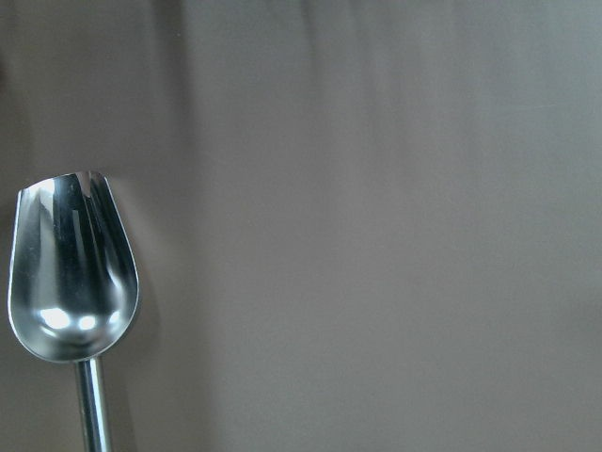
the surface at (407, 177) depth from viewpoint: 37.3 cm
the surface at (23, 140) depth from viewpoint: 36.1 cm
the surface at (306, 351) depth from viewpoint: 37.1 cm
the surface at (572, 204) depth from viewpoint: 37.8 cm
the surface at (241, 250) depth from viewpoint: 36.9 cm
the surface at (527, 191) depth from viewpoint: 37.6 cm
